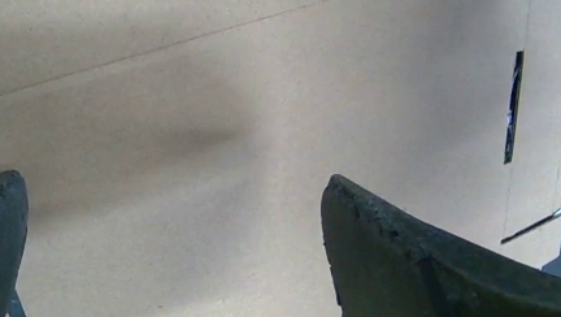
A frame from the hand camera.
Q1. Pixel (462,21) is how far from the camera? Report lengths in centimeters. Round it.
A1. 20 centimeters

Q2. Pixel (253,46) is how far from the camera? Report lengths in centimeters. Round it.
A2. 16 centimeters

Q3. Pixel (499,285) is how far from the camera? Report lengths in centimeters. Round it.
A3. 8 centimeters

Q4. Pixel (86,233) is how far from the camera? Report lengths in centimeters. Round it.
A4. 16 centimeters

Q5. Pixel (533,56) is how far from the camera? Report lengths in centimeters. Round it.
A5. 23 centimeters

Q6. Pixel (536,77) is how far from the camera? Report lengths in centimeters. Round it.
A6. 24 centimeters

